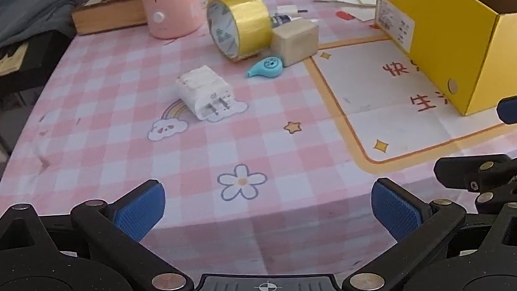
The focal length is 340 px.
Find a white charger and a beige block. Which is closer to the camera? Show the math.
White charger: at (206, 97), depth: about 32.1 cm
Beige block: at (294, 41), depth: about 37.9 cm
Comparison: 32.1 < 37.9
Closer: white charger
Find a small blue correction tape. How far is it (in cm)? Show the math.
Position in the image: (265, 67)
Endpoints: (251, 67), (284, 67)
Size in pixels = 284 - 251 = 33 px
True size: about 3.7 cm
Depth = focal length * true size / size in pixels = 340 * 3.7 / 33 = 38.1 cm
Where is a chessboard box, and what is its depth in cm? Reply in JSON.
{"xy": [109, 6], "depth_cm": 48.5}
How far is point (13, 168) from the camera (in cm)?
28.6
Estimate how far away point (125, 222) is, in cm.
10.2
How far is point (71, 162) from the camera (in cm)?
29.3
